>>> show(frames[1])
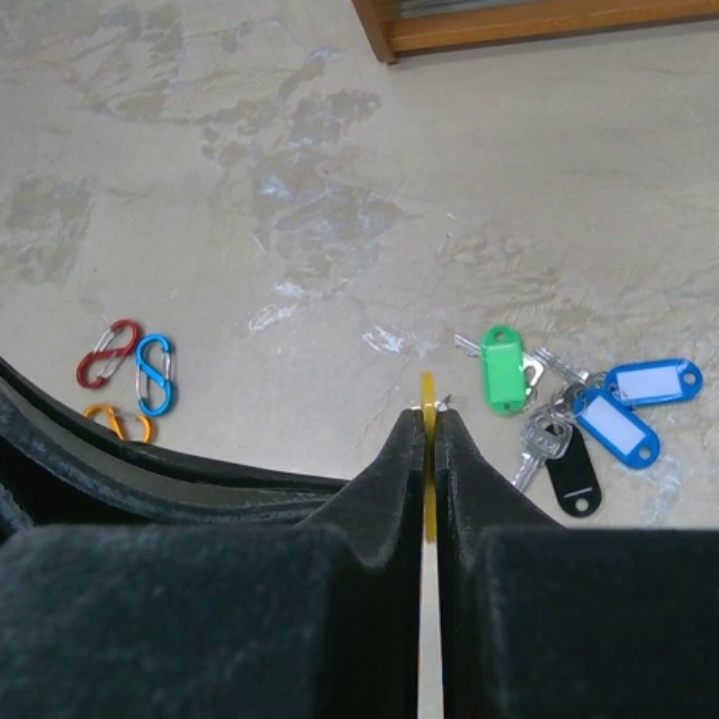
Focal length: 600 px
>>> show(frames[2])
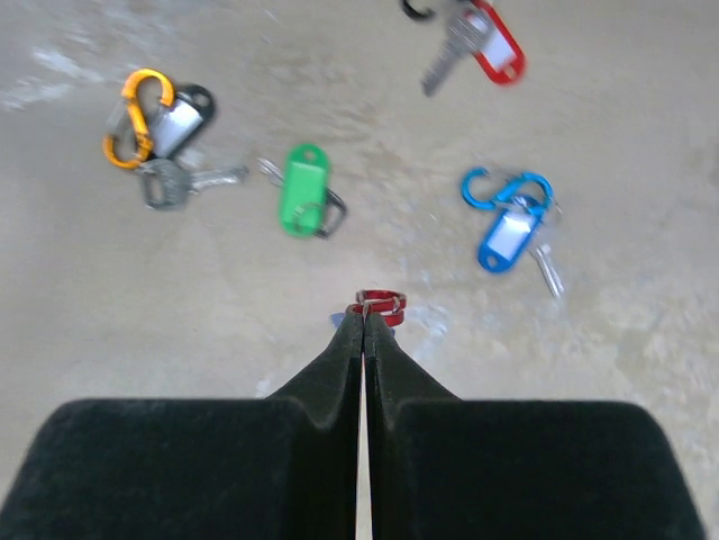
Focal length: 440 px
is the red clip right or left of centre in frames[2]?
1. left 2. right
2
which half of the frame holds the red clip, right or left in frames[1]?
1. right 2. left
2
